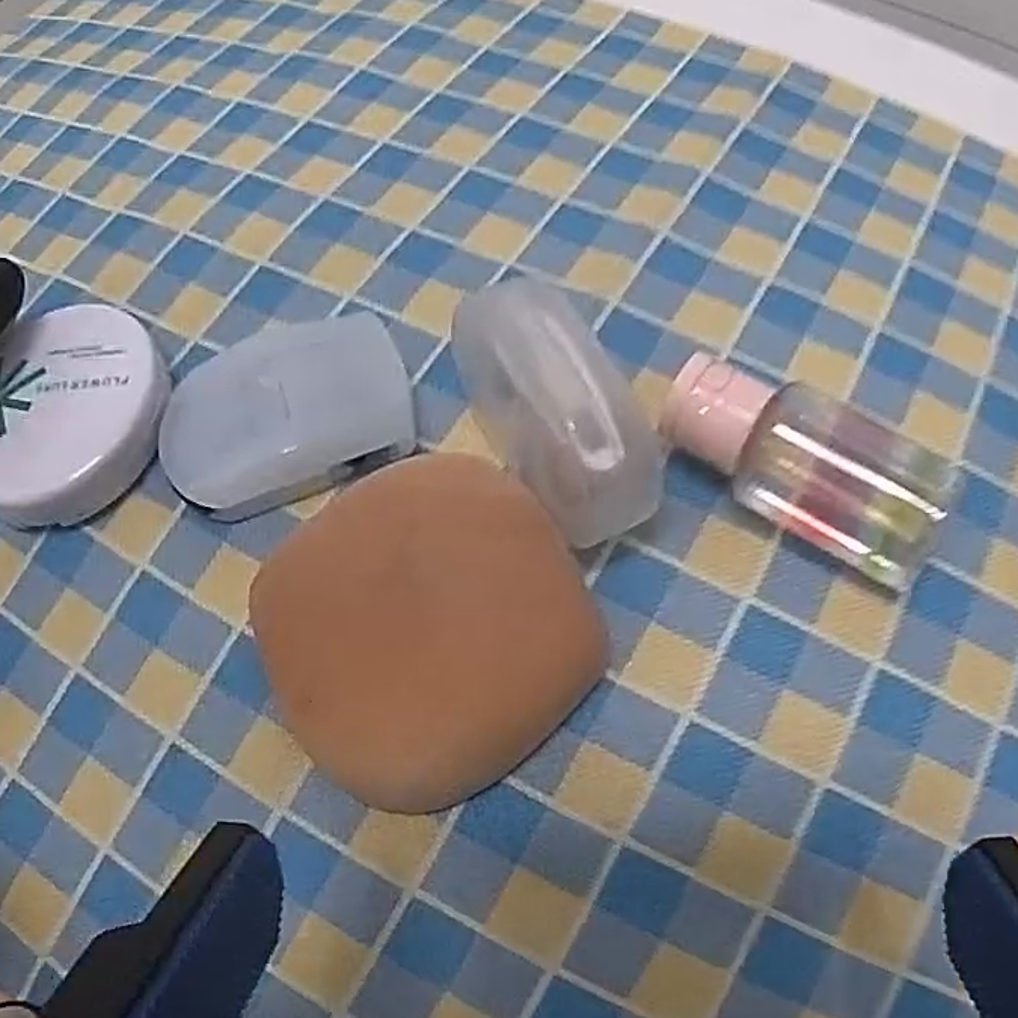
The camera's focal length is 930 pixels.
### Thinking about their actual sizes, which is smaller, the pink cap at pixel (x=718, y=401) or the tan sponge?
the pink cap

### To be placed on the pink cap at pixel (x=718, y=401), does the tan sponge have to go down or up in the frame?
up

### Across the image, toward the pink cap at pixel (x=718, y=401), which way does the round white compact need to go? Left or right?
right

